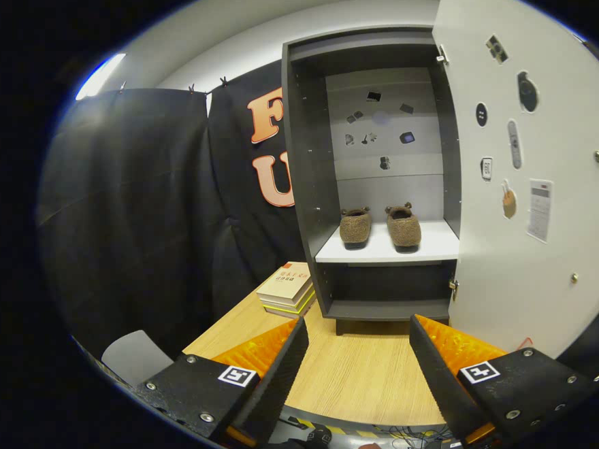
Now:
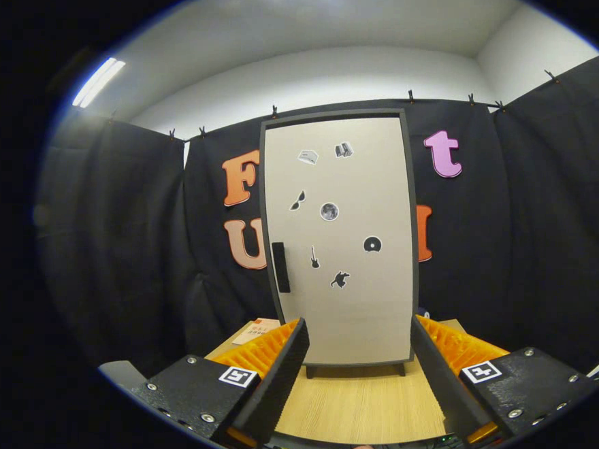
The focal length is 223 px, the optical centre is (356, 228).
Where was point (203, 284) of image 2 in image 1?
[232, 230]
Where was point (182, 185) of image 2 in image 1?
[207, 131]
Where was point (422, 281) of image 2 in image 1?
hidden
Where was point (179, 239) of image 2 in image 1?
[205, 185]
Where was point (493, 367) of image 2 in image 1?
on the gripper
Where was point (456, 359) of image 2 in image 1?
on the gripper
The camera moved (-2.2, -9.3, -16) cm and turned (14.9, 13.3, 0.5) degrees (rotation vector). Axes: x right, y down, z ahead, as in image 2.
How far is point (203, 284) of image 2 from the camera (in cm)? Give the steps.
In image 1: (232, 230)
Lens distortion: too large to triangulate
Depth by eye: about 99.8 cm
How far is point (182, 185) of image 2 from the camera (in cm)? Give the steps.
In image 1: (207, 131)
Lens distortion: too large to triangulate
Depth by eye: about 100.3 cm
